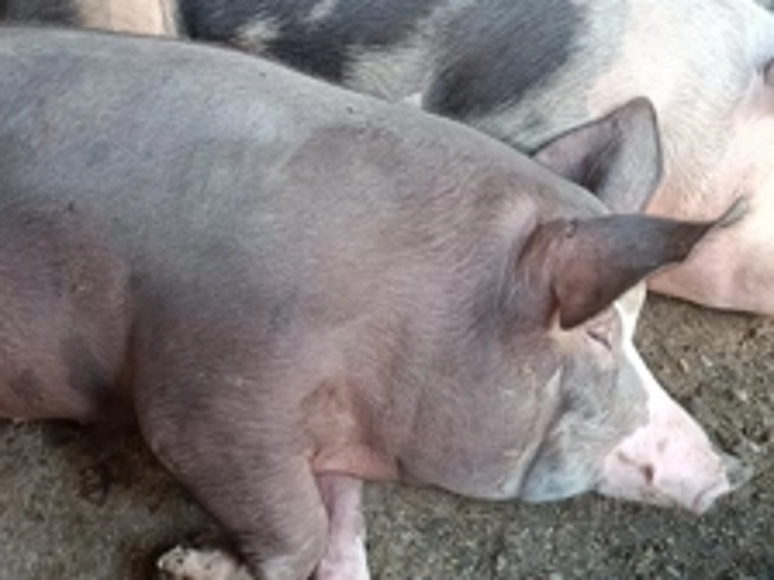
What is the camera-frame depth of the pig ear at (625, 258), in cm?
91.1
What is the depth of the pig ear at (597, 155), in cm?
100.5
